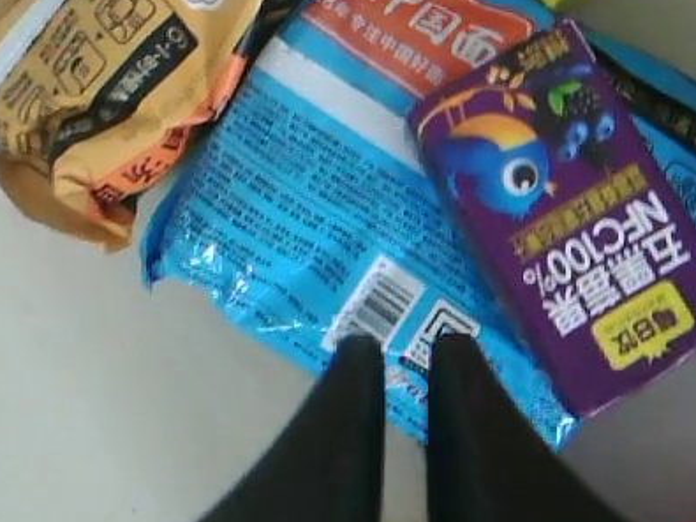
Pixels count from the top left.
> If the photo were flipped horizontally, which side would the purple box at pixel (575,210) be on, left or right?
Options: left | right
left
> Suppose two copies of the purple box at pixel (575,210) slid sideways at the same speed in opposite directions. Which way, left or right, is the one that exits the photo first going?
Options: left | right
right
